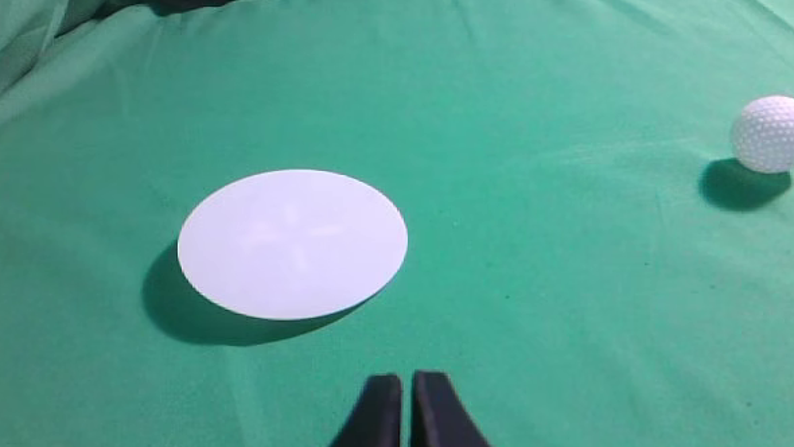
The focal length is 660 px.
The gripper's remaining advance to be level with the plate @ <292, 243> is 22 cm.
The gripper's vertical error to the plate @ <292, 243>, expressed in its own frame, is 5 cm down.
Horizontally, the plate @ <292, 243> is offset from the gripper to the left.
